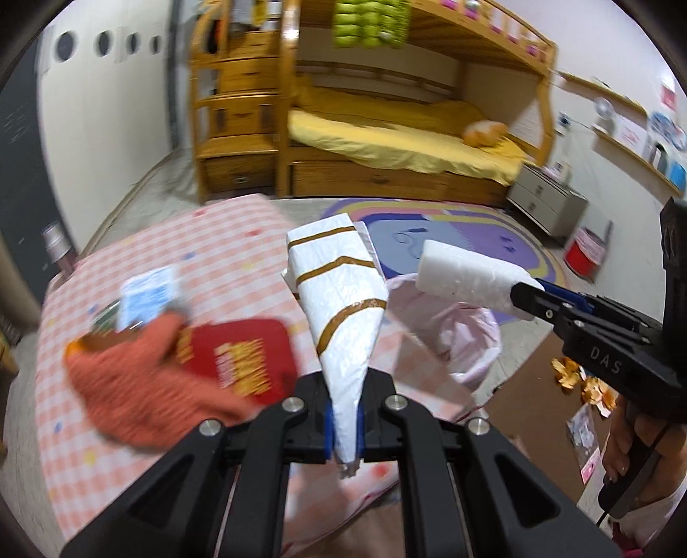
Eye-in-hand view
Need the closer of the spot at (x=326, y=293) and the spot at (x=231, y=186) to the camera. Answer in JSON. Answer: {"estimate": "spot at (x=326, y=293)"}
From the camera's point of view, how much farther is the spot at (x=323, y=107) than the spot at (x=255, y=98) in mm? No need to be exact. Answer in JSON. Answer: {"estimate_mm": 580}
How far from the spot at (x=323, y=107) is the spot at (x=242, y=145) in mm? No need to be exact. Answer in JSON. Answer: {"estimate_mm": 976}
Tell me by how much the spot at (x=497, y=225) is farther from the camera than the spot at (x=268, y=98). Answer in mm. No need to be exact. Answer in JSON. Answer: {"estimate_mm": 263}
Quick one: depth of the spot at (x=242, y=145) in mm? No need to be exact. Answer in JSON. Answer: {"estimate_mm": 1188}
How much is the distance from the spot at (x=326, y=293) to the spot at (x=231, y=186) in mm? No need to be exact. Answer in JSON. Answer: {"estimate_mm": 1501}
